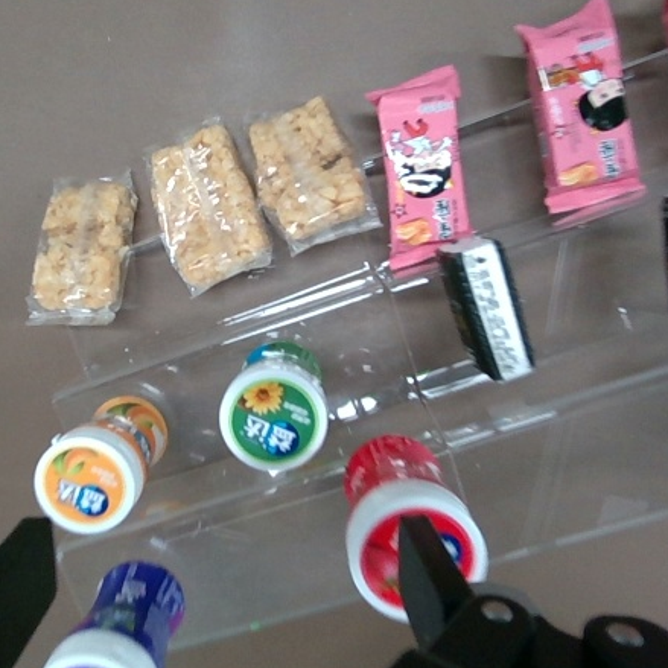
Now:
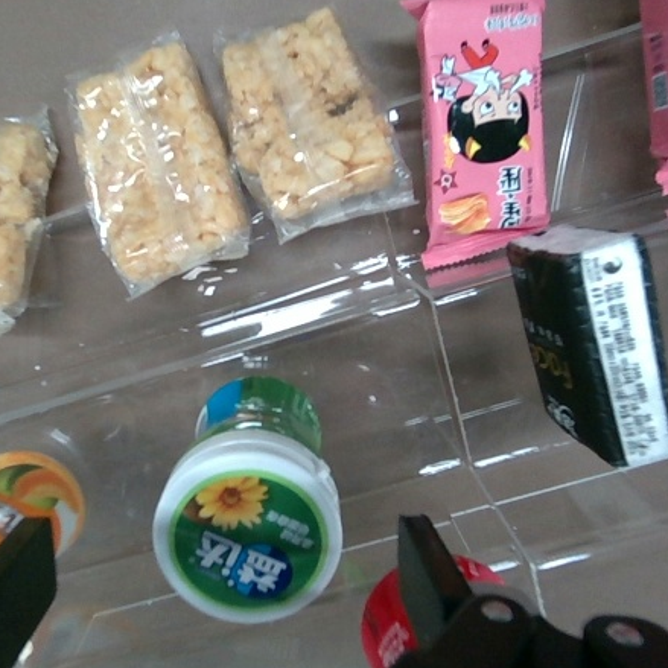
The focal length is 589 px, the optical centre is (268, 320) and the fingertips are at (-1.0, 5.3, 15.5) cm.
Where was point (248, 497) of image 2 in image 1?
[272, 394]
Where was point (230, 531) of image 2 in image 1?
[263, 415]
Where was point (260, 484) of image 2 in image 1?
[279, 386]
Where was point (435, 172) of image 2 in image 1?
[392, 205]
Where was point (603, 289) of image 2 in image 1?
[477, 272]
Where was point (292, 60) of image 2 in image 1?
[297, 133]
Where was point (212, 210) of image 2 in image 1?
[246, 236]
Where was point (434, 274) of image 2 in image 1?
[397, 273]
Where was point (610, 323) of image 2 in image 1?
[484, 292]
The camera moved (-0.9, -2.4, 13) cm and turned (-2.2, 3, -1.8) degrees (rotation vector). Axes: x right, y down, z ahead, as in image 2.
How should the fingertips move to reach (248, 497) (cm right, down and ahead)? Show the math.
Same point in image 1: (272, 394)
Lens distortion: small
With the camera's turn undone = (272, 394) rotated by (2.2, -3, 1.8) degrees = (239, 371)
Parallax in y = 371 - 497 = -126 px
Pixels from centre = 371 - 320 = 51 px
Depth = (focal length × move down - pixels from centre × move ahead) / parallax = (589 × (-2.4) - 51 × 13) / (-126) = (-1413.6 - 663) / (-126) = -2076.6 / (-126) = 16.5 cm
Right of the camera = (x - centre x) × depth / focal length = (248 - 268) × 16.5 / 589 = -0.6 cm
Down from the camera = (y - centre y) × depth / focal length = (497 - 320) × 16.5 / 589 = 5.0 cm
From the fingertips = (right, down, depth) - fingertips = (-0.6, 5.0, 16.5) - (-1.0, 5.3, 15.5) = (0.4, -0.3, 1.0) cm
Between the fingers? maybe
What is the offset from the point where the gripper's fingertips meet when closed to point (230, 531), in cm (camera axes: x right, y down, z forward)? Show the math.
Same point in image 1: (263, 415)
Lens distortion: small
With the camera's turn undone = (263, 415) rotated by (2.2, -3, 1.8) degrees = (230, 391)
Parallax in y = 391 - 531 = -140 px
Pixels from centre = 391 - 320 = 71 px
Depth = (focal length × move down - pixels from centre × move ahead) / parallax = (589 × (-2.4) - 71 × 13) / (-140) = (-1413.6 - 923) / (-140) = -2336.6 / (-140) = 16.7 cm
Right of the camera = (x - centre x) × depth / focal length = (230 - 268) × 16.7 / 589 = -1.1 cm
Down from the camera = (y - centre y) × depth / focal length = (531 - 320) × 16.7 / 589 = 6.0 cm
From the fingertips = (right, down, depth) - fingertips = (-1.1, 6.0, 16.7) - (-1.0, 5.3, 15.5) = (-0.1, 0.7, 1.2) cm
Between the fingers? maybe
